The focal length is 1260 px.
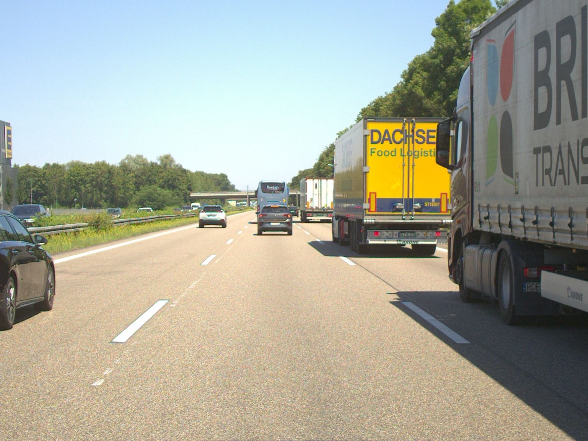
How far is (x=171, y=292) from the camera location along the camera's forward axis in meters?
21.2

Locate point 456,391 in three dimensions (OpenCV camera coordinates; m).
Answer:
(1.32, 1.38, 10.25)

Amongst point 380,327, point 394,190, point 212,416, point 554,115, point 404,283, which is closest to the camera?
point 212,416

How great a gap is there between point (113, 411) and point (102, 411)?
0.09 metres

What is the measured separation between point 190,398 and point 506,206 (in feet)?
24.6

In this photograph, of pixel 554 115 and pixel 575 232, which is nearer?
pixel 575 232

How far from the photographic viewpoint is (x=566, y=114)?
1302 centimetres

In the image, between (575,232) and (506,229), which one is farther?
(506,229)

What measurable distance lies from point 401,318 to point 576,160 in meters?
4.90

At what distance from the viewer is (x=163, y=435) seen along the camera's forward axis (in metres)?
8.34

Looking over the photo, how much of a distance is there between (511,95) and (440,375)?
552 cm

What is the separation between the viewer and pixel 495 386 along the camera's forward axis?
10.6 m

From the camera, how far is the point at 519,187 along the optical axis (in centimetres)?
1528

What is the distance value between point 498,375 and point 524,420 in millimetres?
2307

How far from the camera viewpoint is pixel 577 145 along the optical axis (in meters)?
12.3

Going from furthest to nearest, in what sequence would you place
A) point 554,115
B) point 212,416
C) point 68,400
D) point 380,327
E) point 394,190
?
point 394,190 → point 380,327 → point 554,115 → point 68,400 → point 212,416

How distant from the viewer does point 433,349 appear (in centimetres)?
1333

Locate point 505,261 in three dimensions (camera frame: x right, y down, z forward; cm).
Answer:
(278, 53, 1658)

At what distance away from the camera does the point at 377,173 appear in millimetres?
34503

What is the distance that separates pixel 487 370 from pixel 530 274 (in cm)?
360

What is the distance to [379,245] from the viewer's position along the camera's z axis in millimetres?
37505

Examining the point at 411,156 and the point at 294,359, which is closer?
the point at 294,359

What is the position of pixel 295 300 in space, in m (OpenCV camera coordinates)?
(0.02, 1.24, 19.67)
